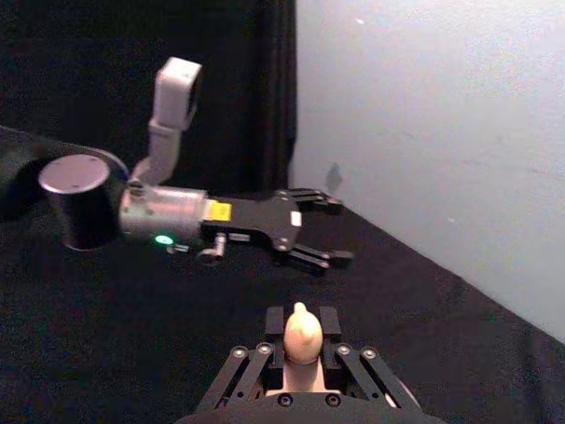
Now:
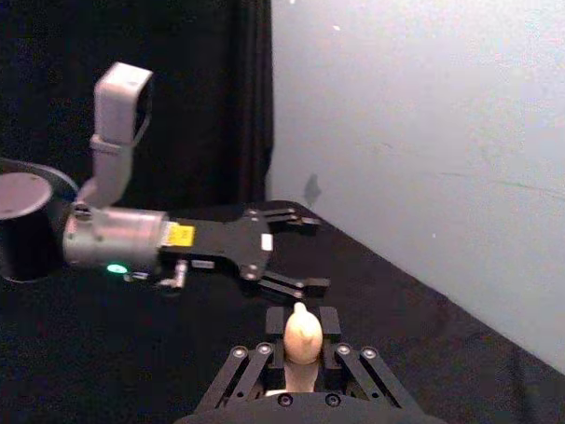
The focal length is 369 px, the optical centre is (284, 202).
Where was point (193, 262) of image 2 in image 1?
[231, 235]
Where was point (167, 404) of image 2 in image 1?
[204, 361]
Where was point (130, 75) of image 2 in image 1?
[184, 68]
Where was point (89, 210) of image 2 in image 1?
[142, 186]
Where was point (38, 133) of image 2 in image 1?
[78, 123]
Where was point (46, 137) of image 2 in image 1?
[85, 126]
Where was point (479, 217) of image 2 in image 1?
[494, 202]
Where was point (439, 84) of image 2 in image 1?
[458, 75]
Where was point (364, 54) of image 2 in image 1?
[386, 46]
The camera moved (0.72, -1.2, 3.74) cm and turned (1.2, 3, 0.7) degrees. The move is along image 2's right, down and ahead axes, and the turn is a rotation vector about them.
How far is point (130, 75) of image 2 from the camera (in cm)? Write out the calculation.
Same point in image 1: (184, 68)
Lens distortion: small
Without the rotation = (184, 68) rotated by (-1.2, -3, -0.7) degrees = (162, 76)
Shift in x = 162 − 130 = 32 px
Pixels from centre = 162 − 284 = -122 px
Depth = (focal length × move right − pixels from centre × move ahead) / shift = (369 × 0.72 − (-122) × 3.74) / 32 = (265.68 − (-456.28)) / 32 = 721.96 / 32 = 22.6 cm
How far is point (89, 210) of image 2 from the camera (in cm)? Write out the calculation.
Same point in image 1: (142, 186)
Lens distortion: small
Without the rotation = (142, 186) rotated by (-1.2, -3, -0.7) degrees = (119, 195)
Shift in x = 119 − 89 = 30 px
Pixels from centre = 119 − 284 = -165 px
Depth = (focal length × move right − pixels from centre × move ahead) / shift = (369 × 0.72 − (-165) × 3.74) / 30 = (265.68 − (-617.1)) / 30 = 882.78 / 30 = 29.4 cm
